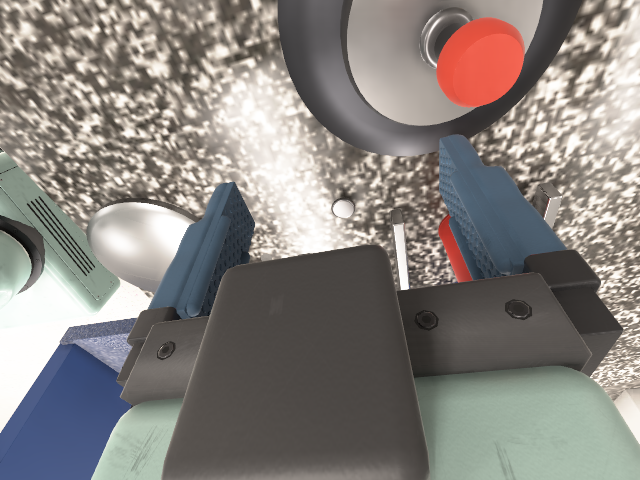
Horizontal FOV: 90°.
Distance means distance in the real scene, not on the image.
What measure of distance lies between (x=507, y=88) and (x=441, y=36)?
0.047 m

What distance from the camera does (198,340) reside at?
7.7cm

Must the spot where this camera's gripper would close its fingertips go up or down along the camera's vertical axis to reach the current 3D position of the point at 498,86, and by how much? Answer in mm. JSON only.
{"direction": "up", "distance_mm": 36}

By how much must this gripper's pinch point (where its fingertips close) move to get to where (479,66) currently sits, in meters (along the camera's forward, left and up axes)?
(-0.031, -0.054, 0.041)

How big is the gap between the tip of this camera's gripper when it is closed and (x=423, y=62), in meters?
0.099

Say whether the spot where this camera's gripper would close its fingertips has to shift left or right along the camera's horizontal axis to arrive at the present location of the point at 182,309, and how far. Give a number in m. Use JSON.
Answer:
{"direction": "left", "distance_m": 0.052}

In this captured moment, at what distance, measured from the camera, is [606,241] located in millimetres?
355

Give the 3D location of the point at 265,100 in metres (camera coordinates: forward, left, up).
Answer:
(0.257, 0.044, 0.112)

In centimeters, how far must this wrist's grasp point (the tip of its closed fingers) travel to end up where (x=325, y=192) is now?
16.2

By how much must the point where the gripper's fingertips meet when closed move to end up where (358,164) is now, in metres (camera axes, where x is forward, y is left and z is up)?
(0.139, -0.027, 0.043)

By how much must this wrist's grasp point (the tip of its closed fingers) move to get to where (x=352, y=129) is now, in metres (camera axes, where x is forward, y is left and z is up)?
(0.093, -0.017, 0.059)

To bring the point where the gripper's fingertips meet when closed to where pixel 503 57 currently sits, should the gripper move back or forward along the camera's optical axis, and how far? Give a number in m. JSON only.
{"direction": "back", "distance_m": 0.033}

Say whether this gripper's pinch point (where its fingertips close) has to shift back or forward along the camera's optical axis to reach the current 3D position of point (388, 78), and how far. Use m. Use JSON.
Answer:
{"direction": "forward", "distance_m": 0.039}

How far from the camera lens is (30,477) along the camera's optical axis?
3.412 feet

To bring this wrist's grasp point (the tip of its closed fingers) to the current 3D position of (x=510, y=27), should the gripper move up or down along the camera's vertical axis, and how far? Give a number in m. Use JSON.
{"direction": "up", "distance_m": 0.053}

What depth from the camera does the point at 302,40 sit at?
20.8 cm

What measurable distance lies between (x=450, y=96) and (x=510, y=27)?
1.16 inches

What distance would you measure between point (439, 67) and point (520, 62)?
0.030 metres

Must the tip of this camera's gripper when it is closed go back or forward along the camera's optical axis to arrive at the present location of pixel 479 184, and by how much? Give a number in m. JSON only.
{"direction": "back", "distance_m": 0.047}

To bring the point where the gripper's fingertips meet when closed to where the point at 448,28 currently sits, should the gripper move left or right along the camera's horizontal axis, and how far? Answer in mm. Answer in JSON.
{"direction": "right", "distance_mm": 53}
